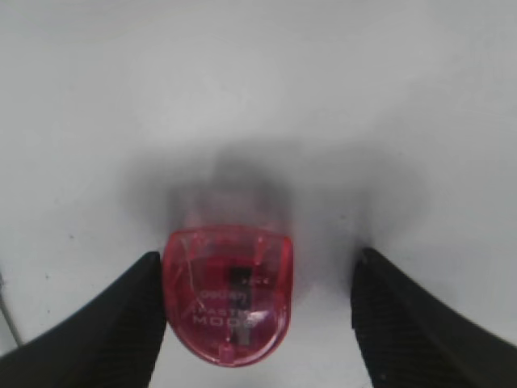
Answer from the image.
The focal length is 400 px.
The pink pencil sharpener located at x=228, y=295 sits 1.7 centimeters from the gripper's fingertips.
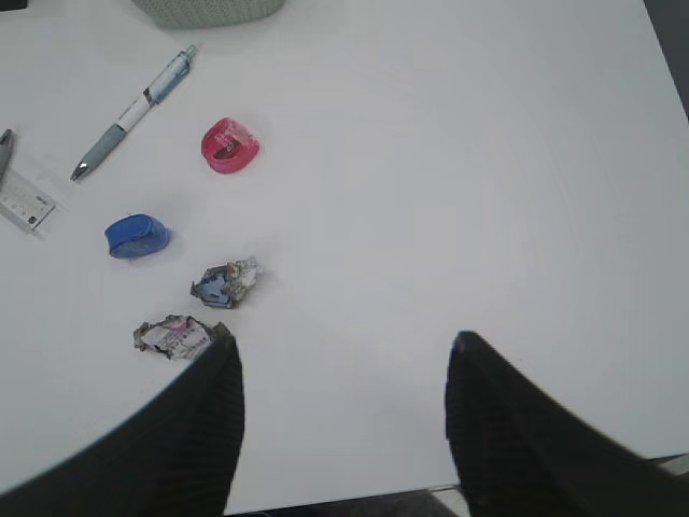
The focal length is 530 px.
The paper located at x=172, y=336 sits 26.6 centimeters from the gripper's fingertips.
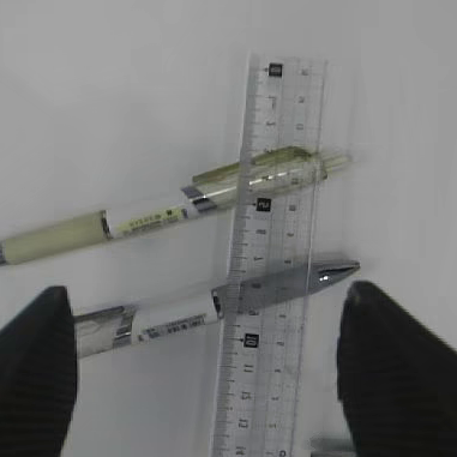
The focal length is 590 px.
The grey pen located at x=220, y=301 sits 10.3 centimeters from the gripper's fingertips.
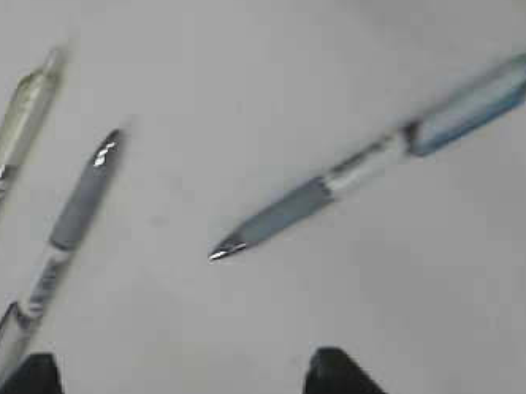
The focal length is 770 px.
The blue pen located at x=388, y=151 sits 19.6 centimeters from the gripper's fingertips.
